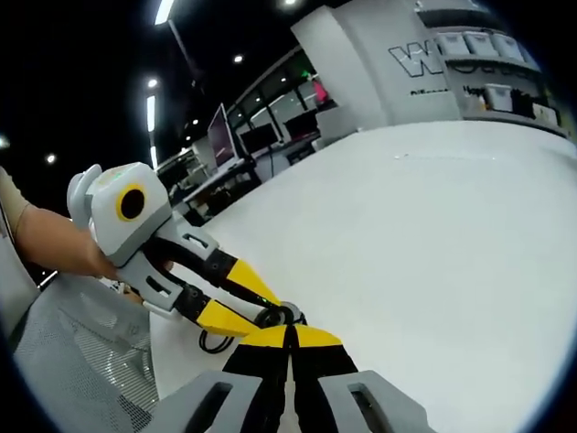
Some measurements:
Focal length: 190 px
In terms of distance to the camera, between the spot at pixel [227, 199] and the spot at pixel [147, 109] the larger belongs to the spot at pixel [227, 199].
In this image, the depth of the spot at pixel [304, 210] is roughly 13 inches.
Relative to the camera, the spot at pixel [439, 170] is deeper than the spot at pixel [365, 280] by 4 inches.
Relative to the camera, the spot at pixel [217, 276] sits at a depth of 5 inches.
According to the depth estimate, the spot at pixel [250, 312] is 7 inches from the camera.
